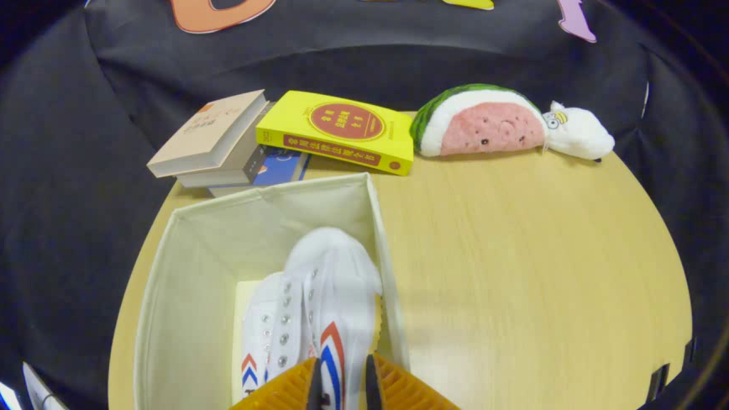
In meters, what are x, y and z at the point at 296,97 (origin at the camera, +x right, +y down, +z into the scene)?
(-0.134, -0.260, 0.505)

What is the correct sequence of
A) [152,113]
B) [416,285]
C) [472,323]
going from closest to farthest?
1. [472,323]
2. [416,285]
3. [152,113]

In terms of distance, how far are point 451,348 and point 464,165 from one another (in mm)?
374

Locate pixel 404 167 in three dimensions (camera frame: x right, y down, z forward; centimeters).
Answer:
(6.8, -7.5, 46.2)

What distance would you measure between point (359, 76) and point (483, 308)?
2.193ft

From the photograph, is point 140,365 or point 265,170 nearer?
point 140,365

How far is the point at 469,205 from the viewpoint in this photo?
0.420 meters

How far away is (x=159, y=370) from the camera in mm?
124

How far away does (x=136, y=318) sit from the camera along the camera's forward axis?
0.284 metres

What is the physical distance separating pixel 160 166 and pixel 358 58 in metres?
0.545

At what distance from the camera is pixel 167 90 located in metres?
0.569

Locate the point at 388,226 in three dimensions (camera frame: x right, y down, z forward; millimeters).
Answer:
(35, 36, 400)

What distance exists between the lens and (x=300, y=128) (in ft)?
1.419

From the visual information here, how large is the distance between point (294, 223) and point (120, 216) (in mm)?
713

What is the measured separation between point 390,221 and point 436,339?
0.677 ft

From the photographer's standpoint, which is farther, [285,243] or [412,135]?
[412,135]

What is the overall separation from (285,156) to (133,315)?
0.427 metres

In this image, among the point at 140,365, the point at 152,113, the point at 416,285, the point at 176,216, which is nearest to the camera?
the point at 140,365

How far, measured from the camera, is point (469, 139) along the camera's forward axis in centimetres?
45.2

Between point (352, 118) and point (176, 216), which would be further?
point (352, 118)

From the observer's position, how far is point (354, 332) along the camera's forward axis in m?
0.140

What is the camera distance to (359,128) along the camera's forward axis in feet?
1.546

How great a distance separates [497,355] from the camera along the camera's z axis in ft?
0.775
